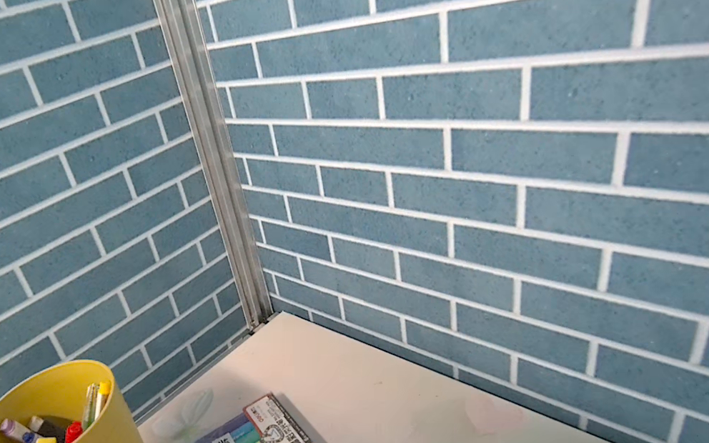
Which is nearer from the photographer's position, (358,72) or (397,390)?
(358,72)

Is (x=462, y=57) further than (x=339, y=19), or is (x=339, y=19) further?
(x=339, y=19)

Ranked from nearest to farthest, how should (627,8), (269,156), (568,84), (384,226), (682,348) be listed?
(627,8) → (568,84) → (682,348) → (384,226) → (269,156)

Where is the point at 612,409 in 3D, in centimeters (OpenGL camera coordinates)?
(22.4, -16.0, -46.9)

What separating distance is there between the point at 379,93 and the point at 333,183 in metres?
0.117

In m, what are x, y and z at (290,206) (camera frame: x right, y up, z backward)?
(-0.085, 0.015, -0.620)

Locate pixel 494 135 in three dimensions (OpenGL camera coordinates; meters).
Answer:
(0.105, 0.060, -0.430)

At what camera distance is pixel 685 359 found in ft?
1.363

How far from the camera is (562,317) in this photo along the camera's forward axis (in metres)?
0.460

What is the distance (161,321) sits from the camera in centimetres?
61.5

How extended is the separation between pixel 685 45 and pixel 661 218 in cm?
10.5

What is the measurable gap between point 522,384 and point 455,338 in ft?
0.248

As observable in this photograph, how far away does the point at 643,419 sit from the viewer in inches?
17.95

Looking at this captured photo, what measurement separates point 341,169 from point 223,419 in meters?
0.298

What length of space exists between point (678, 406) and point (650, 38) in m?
0.268

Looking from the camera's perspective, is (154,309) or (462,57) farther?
(154,309)

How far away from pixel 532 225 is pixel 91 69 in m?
0.460

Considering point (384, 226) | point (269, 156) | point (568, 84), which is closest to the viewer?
point (568, 84)

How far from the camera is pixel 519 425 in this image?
489mm

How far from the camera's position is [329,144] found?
0.538 meters

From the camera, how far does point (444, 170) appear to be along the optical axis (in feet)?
1.539

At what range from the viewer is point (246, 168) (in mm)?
641

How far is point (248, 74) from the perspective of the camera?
22.27 inches
